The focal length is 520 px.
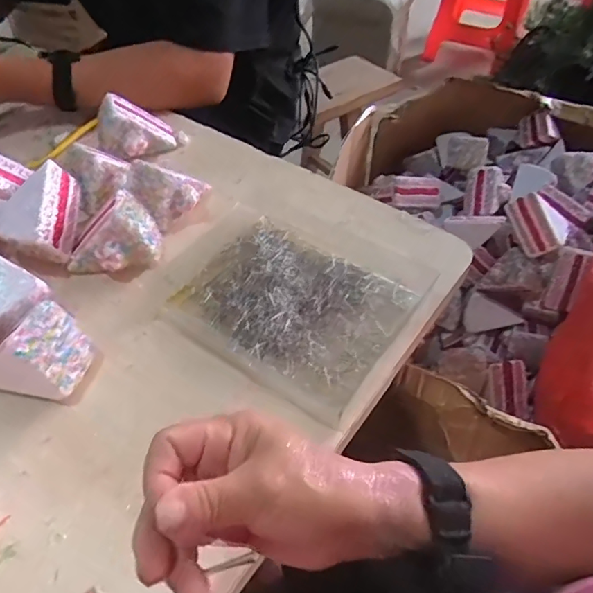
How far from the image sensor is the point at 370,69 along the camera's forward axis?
5.731 feet

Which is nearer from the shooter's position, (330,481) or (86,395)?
(330,481)

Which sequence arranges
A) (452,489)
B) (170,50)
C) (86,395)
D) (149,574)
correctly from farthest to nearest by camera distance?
(170,50) → (86,395) → (452,489) → (149,574)

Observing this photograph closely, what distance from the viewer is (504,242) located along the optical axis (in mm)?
929

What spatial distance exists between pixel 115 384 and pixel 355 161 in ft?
2.309

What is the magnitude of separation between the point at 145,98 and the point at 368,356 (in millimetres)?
546

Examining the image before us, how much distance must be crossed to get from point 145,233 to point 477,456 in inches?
16.14

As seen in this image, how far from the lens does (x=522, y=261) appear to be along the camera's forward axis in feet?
2.775

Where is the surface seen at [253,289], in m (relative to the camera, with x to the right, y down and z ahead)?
(-0.040, -0.006, 0.483)

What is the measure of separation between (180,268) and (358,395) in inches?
9.47

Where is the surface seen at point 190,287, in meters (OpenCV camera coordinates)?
(-0.103, -0.009, 0.503)

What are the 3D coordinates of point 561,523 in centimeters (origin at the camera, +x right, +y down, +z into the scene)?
(15.1, 12.9, 29.7)

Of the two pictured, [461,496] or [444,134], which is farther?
[444,134]

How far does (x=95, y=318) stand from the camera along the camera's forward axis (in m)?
0.479

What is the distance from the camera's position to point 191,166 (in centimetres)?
65.4

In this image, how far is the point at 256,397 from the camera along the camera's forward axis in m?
0.431

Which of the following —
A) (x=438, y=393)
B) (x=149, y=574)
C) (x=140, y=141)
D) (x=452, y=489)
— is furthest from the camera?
(x=140, y=141)

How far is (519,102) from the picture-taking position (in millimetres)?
1195

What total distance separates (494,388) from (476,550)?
1.747 feet

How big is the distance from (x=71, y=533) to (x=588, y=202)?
0.987 meters

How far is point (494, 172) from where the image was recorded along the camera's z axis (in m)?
0.981

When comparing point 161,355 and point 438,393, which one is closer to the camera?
point 161,355

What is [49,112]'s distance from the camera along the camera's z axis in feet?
2.418
